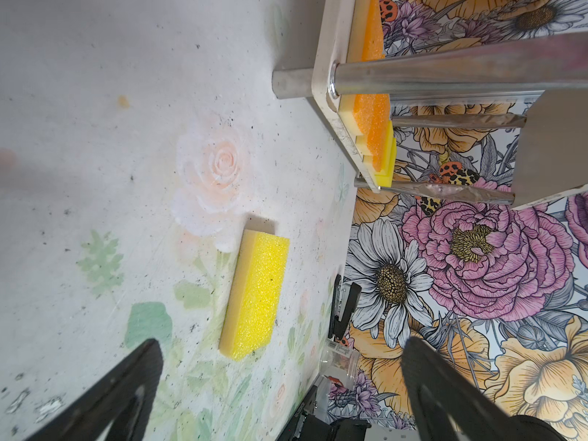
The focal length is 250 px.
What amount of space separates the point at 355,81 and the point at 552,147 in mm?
426

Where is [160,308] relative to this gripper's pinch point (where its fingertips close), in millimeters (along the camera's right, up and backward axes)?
(-91, -10, -75)

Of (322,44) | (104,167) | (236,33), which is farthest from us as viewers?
(322,44)

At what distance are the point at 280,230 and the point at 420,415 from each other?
24.6 cm

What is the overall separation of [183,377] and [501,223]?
0.769 meters

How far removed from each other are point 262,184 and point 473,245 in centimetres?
65.4

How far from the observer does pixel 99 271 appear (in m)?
0.132

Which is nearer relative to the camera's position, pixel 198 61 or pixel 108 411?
pixel 108 411

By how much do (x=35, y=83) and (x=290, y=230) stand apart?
27.8cm

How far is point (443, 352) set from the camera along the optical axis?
690mm

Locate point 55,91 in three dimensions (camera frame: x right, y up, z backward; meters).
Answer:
(-0.106, 0.053, -0.104)

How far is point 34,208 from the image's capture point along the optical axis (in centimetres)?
10.4

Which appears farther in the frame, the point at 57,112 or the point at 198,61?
the point at 198,61

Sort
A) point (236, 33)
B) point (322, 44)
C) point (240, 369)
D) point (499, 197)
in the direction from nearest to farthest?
point (236, 33)
point (322, 44)
point (240, 369)
point (499, 197)

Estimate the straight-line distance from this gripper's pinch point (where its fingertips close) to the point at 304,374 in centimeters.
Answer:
49.1

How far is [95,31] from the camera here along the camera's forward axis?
113 mm

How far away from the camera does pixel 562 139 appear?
0.399 metres

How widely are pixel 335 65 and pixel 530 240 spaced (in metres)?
0.689

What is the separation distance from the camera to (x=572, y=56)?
0.525 feet

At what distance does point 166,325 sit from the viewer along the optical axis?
0.587ft

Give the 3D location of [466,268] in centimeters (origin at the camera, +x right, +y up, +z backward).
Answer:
(45.4, -11.7, -67.5)

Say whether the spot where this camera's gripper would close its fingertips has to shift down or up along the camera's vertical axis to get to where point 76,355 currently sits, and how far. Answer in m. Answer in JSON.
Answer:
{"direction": "down", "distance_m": 0.019}

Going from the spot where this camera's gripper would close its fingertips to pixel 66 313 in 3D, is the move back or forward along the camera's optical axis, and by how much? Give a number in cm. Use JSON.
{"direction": "forward", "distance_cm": 2.4}

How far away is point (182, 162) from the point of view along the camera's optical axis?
170mm

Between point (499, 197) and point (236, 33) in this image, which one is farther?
point (499, 197)

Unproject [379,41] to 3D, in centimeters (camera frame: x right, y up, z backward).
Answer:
(9.8, 19.4, -28.4)

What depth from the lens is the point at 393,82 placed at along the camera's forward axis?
0.206 m
